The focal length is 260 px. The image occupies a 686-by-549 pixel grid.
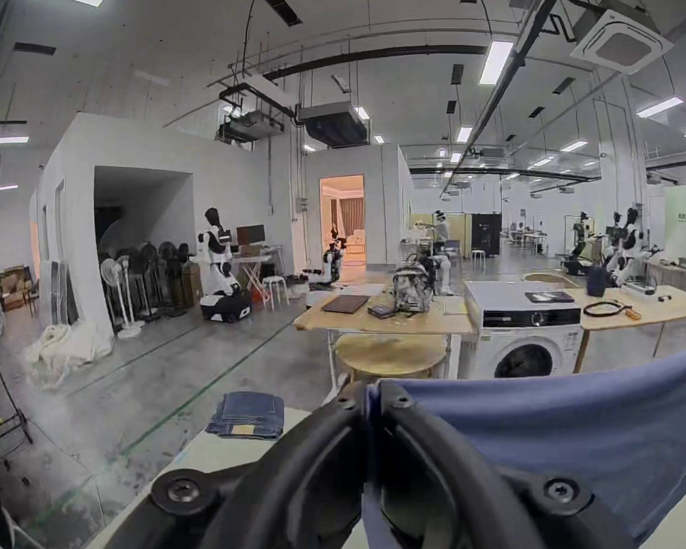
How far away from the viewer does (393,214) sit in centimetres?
603.8

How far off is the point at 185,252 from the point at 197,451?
3755mm

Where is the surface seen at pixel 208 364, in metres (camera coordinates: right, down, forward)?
(-1.383, 0.911, 2.371)

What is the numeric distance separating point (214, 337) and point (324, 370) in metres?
1.628

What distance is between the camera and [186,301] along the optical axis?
4151 mm

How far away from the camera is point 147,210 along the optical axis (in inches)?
179.18

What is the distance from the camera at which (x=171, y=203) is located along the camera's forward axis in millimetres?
4312

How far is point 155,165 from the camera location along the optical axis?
3.321m

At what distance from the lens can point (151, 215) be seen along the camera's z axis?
4541 millimetres

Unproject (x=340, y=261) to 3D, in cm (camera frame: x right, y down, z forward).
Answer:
(-4.4, -17.9, 372.0)

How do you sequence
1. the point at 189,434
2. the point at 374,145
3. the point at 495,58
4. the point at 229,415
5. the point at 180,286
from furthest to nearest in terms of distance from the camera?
the point at 374,145
the point at 180,286
the point at 495,58
the point at 189,434
the point at 229,415

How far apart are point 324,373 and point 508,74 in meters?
4.855

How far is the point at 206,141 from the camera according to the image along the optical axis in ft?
14.105

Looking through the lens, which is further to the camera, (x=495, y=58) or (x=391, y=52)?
(x=391, y=52)

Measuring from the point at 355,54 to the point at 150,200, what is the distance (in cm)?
477.8

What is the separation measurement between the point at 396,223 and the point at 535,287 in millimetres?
4883

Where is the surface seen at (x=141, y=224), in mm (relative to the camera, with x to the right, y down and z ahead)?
(-4501, -1062, 4679)

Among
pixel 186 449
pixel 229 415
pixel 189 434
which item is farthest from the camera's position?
pixel 189 434

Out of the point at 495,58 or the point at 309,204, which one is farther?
the point at 309,204

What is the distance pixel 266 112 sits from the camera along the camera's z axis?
5103 millimetres

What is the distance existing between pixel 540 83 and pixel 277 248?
326.96 inches

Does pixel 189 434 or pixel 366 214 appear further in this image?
pixel 366 214

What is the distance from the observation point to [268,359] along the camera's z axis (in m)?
2.487
